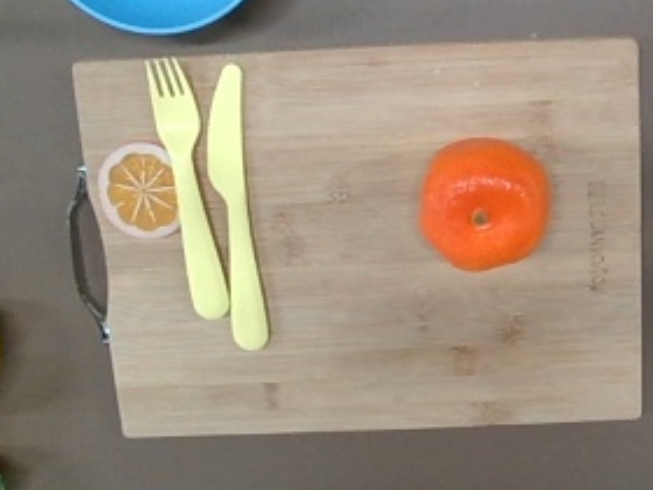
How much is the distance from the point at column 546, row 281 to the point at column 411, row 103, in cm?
13 centimeters.
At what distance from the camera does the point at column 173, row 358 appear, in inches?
23 inches.
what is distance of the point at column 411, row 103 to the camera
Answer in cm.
52 centimeters.
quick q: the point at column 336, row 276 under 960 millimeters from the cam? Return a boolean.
True
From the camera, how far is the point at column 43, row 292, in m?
0.61 meters.
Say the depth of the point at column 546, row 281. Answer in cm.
54 centimeters.
